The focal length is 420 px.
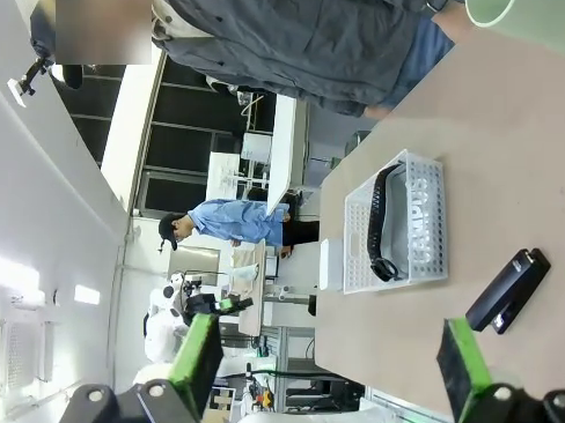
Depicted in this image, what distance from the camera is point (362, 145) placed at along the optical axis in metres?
1.028

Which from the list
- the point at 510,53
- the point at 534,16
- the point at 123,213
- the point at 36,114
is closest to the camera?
the point at 534,16

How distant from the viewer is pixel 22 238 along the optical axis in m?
2.820

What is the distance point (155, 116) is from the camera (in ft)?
22.625

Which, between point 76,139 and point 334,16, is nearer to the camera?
point 334,16

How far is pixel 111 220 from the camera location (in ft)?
17.569

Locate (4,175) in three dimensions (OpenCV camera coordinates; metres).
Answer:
(-1.976, -0.239, 2.504)

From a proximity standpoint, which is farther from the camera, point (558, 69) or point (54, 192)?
point (54, 192)

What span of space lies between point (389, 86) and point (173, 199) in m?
6.209

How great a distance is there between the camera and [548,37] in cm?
30.0

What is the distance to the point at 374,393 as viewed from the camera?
1.085 m

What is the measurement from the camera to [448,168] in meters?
0.632

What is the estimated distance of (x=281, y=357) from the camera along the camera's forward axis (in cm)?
238.3

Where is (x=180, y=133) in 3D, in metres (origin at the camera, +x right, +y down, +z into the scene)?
(-1.782, -1.340, 7.021)

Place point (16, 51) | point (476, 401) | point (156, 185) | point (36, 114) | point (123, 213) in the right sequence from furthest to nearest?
point (156, 185) → point (123, 213) → point (36, 114) → point (16, 51) → point (476, 401)

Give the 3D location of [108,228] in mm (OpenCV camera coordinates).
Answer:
(-2320, 234, 5252)

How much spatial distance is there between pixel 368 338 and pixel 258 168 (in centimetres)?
483.8

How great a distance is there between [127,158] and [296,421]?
5802mm

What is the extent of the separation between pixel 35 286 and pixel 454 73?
3471 millimetres

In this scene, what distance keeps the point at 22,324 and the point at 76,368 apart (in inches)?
57.14

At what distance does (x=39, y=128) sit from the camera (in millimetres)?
3014

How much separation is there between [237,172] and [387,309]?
188.98 inches

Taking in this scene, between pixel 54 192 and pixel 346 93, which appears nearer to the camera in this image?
pixel 346 93
